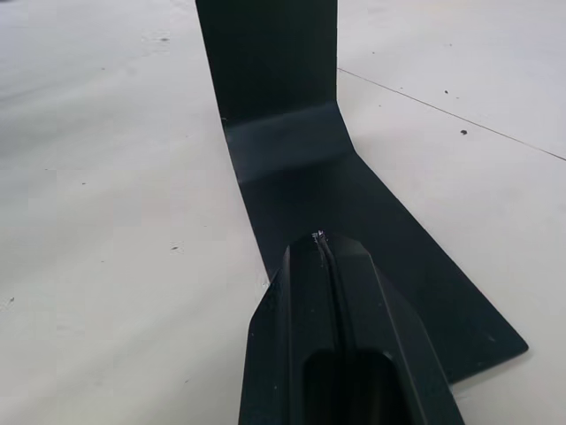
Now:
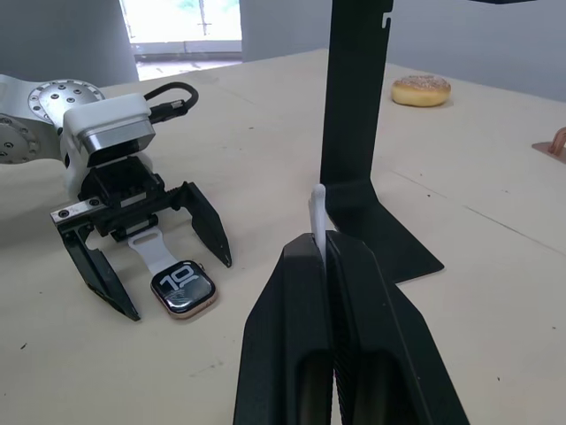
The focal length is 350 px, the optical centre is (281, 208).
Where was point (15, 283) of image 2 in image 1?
out of view
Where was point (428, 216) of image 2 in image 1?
[462, 179]
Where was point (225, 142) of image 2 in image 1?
[113, 61]
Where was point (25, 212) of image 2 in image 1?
out of view
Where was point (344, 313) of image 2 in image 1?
on the gripper
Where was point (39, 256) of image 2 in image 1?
out of view
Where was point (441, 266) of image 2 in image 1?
[508, 335]
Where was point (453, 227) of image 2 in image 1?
[523, 206]
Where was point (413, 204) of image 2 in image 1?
[428, 151]
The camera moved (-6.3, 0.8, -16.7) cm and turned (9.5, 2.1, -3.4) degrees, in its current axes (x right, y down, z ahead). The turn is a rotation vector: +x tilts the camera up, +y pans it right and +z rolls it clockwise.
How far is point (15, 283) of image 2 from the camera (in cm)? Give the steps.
In image 1: out of view, so can't triangulate
Depth ≈ 24.7 cm
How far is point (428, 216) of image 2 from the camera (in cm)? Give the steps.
In image 1: (462, 179)
Lens distortion: small
With the camera's turn undone = (462, 179) rotated by (-9.5, -2.1, 3.4) degrees = (446, 247)
Disparity in y = 247 - 216 = 31 px
Pixels from centre = 247 - 208 = 39 px
Depth = (focal length · move down - pixels from centre · move ahead) / disparity = (350 · 0.8 - 39 · (-16.7)) / 31 = (280 - (-651.3)) / 31 = 931.3 / 31 = 30.0 cm
